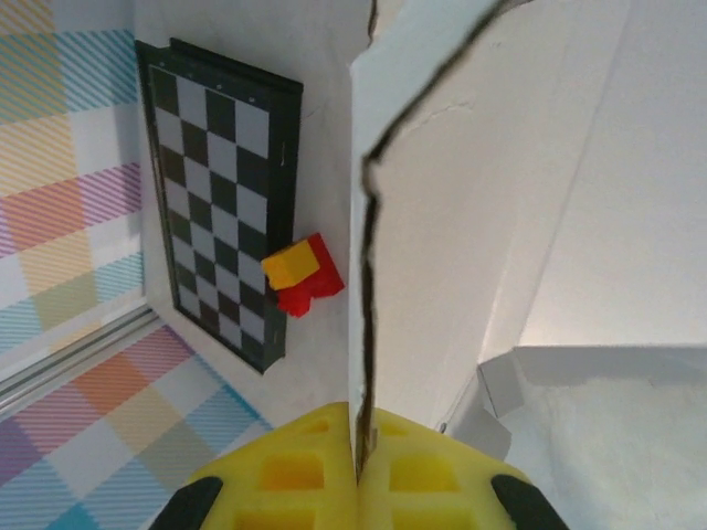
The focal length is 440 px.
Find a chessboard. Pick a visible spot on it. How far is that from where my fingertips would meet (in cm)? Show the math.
Where the fingertips would meet: at (355, 430), depth ≈ 9.3 cm
Chessboard: at (222, 116), depth ≈ 38.8 cm
Forward = object depth - fingertip depth = 38.8 - 9.3 = 29.5 cm
Right of the fingertips ≈ -11.4 cm
Down from the fingertips ≈ -17.0 cm
Distance = sqrt(forward^2 + right^2 + down^2) = sqrt(29.5^2 + (-11.4)^2 + (-17.0)^2) = 35.9 cm
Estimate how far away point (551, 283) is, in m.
0.310
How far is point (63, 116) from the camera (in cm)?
48.2
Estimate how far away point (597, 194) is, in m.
0.270
